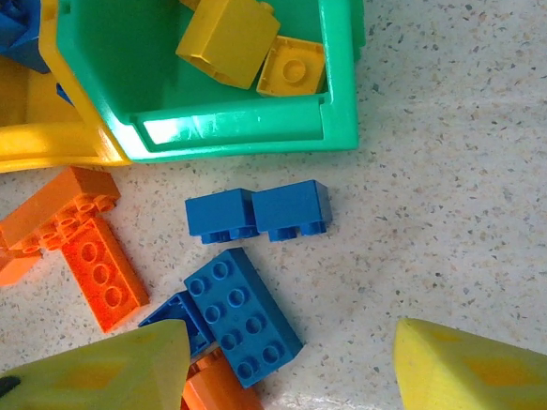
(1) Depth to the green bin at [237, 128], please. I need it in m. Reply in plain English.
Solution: The z-distance from the camera to the green bin at [237, 128] is 0.171 m.
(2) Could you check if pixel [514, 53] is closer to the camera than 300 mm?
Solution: yep
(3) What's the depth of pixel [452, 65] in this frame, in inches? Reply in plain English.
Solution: Seen from the camera, pixel [452, 65] lies at a depth of 7.1 in.
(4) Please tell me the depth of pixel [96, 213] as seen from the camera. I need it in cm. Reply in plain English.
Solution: From the viewpoint of this photo, pixel [96, 213] is 23.5 cm away.
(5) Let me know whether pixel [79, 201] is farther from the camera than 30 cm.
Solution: nope
